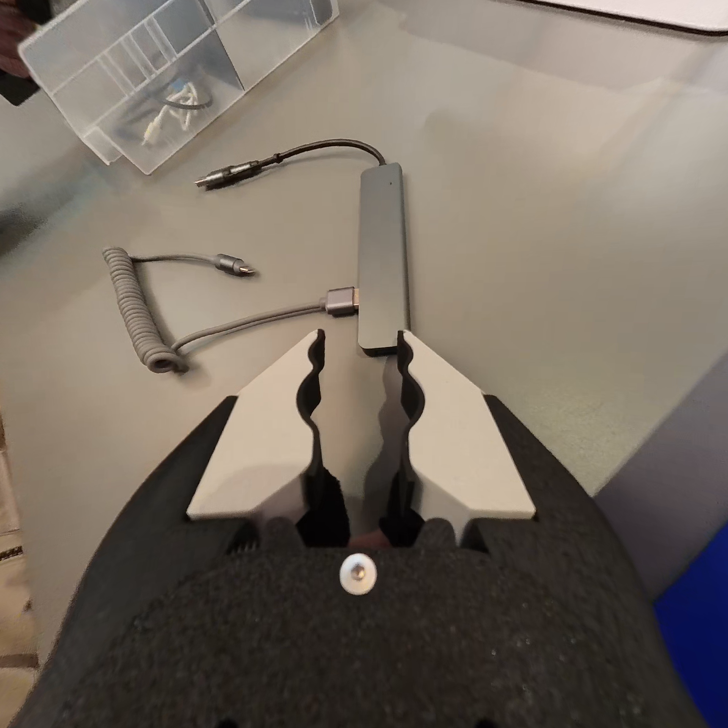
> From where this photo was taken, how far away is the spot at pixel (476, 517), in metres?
Its depth is about 0.062 m.
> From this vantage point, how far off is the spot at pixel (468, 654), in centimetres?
Maybe 4.1 cm.
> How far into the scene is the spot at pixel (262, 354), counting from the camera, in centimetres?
Roughly 19.0 cm from the viewpoint.
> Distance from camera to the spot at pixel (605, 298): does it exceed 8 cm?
yes
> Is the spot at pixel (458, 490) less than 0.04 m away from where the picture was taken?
no
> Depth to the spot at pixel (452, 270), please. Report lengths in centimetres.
I'd estimate 17.7 cm.
